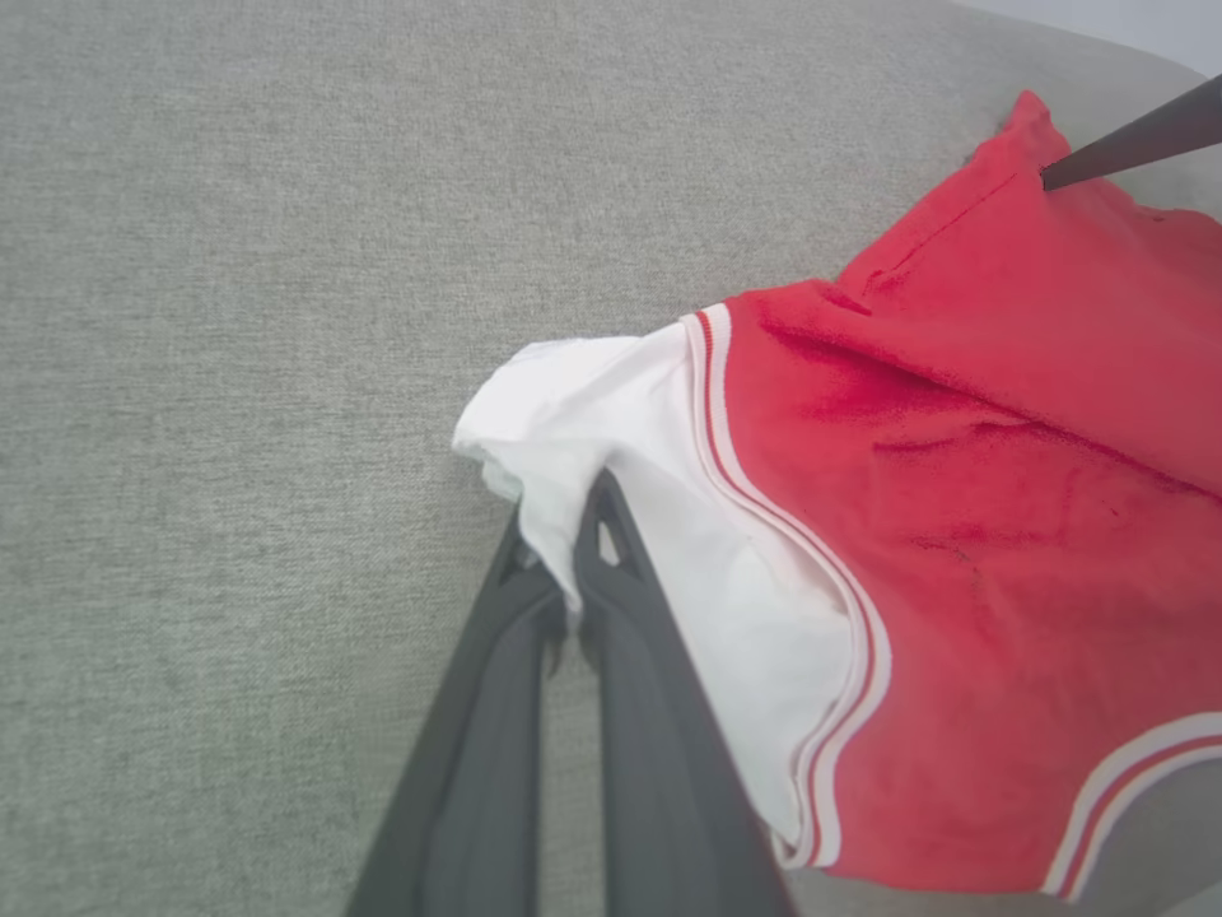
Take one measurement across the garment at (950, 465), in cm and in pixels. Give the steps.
Physical size: about 20.2 cm
Endpoints: (841, 276), (1140, 791)
Size in the image = sqrt((1140 - 841)^2 + (791 - 276)^2) = 596 px
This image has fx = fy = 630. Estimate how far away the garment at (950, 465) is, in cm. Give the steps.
Depth = focal length * physical size / size in the image = 630 * 20.2 / 596 = 21.4 cm
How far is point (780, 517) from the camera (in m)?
0.187
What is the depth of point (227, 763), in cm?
13.9
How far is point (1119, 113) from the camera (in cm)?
36.3
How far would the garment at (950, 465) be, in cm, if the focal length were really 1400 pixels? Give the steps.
Depth = focal length * physical size / size in the image = 1400 * 20.2 / 596 = 47.4 cm
